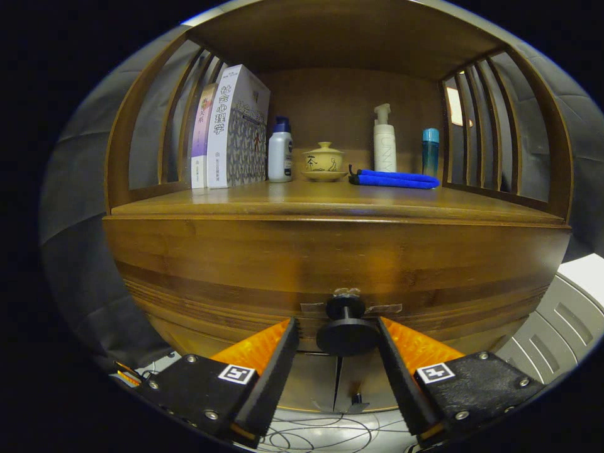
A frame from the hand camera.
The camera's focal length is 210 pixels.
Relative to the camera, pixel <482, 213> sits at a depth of 11 centimetres.
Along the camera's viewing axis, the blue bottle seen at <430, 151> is 31 centimetres out.
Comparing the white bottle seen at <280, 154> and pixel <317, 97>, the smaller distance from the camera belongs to the white bottle seen at <280, 154>.
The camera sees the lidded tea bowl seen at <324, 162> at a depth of 33 centimetres.
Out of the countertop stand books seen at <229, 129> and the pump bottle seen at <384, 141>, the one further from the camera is the pump bottle.
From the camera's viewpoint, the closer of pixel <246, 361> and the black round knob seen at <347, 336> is pixel <246, 361>.
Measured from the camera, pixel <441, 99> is 33 centimetres away.
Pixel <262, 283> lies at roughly 14 centimetres from the camera.
